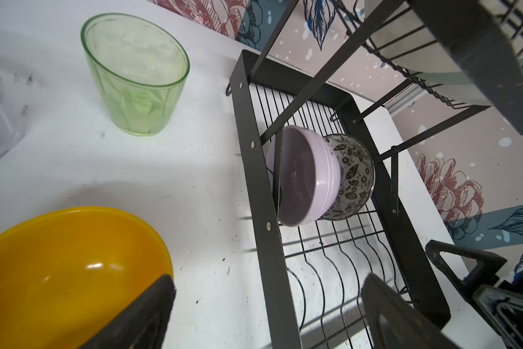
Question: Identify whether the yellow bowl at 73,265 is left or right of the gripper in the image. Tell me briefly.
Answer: Should be left.

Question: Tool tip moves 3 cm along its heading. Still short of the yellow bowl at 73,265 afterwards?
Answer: yes

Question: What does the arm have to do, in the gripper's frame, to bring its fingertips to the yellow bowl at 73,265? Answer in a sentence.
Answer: You'd move 15.2 cm to the left, 4.5 cm down and 4.8 cm forward.

